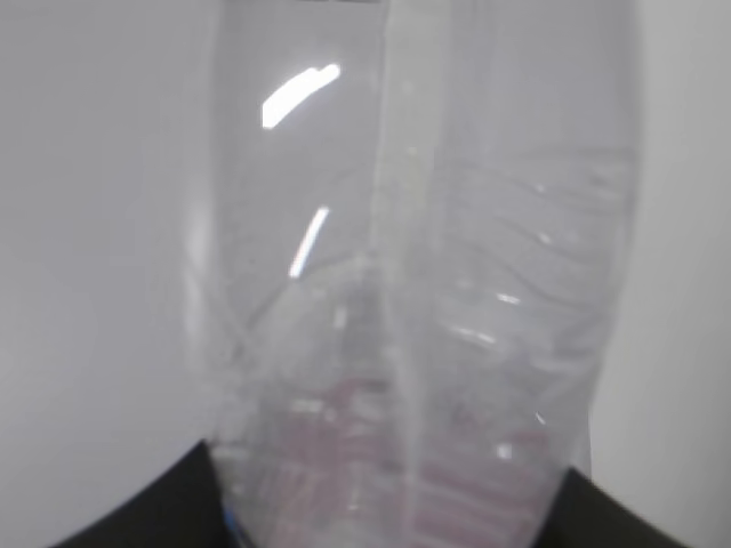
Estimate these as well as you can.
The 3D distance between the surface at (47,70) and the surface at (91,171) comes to 5 centimeters.
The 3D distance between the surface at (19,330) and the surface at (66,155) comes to 9 centimeters.
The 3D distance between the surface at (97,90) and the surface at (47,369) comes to 14 centimeters.
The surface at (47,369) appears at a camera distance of 28 centimeters.
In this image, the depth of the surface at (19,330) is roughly 29 centimeters.
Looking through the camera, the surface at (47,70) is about 28 centimeters away.
